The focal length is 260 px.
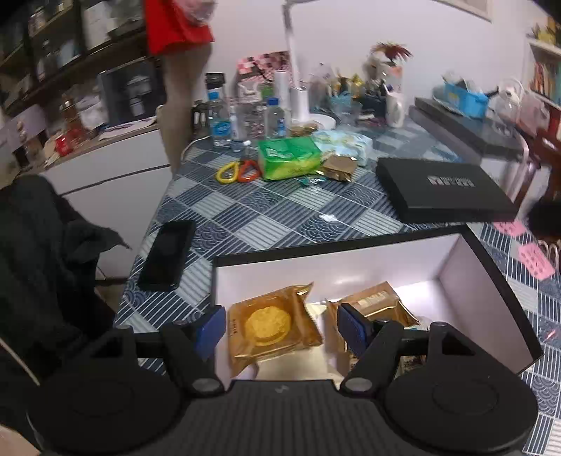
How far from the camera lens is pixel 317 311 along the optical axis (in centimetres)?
30.9

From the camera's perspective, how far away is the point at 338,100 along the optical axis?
2.766ft

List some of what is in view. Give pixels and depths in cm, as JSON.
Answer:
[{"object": "brown packet", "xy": [375, 303], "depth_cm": 28.1}, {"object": "black phone", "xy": [168, 254], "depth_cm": 42.7}, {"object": "green pack", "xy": [289, 158], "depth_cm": 55.4}, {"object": "brown sachet", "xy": [338, 167], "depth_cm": 55.2}, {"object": "open box", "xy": [498, 281], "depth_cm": 22.4}, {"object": "golden mooncake packet", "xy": [270, 326], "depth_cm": 25.4}]

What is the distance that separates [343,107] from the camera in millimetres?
841

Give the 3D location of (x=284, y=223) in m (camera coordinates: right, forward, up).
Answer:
(0.005, 0.482, 0.042)

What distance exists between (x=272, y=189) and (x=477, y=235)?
0.46 meters

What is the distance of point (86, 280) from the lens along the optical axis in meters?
0.43

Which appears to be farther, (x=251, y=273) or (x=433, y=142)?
(x=433, y=142)

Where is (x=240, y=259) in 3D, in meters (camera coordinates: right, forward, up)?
(-0.043, 0.276, -0.015)

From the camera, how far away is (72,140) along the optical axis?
729 millimetres

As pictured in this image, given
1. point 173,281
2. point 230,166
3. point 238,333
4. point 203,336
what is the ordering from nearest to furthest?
1. point 203,336
2. point 238,333
3. point 173,281
4. point 230,166

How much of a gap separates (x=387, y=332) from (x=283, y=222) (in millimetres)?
408

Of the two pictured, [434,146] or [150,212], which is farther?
[150,212]

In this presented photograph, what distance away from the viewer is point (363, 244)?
0.925ft

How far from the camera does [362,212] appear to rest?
1.608 ft

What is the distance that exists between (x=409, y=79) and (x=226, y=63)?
85.3cm

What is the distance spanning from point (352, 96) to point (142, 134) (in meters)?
0.79

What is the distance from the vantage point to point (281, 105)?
28.28 inches
